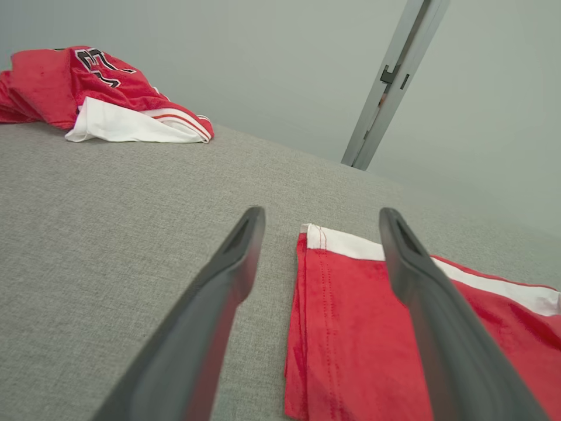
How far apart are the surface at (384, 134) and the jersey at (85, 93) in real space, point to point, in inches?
23.9 in.
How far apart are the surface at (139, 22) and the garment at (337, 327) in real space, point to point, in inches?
28.5 in.
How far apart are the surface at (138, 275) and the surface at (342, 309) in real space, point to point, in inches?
5.6 in.
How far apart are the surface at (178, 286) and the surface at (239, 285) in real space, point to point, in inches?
5.5 in.
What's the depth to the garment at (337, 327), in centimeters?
18.8 cm.
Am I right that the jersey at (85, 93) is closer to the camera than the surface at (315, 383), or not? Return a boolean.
False
